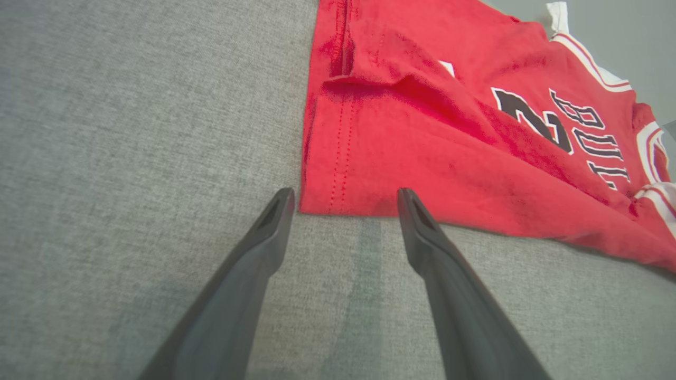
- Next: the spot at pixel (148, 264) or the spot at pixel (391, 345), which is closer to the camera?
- The spot at pixel (148, 264).
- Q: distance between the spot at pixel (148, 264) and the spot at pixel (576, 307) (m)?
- 0.230 m.
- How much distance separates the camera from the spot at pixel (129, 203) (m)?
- 0.092 m.
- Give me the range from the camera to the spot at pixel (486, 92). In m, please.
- 0.185 m.
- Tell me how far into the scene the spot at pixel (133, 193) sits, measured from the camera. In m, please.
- 0.093 m.
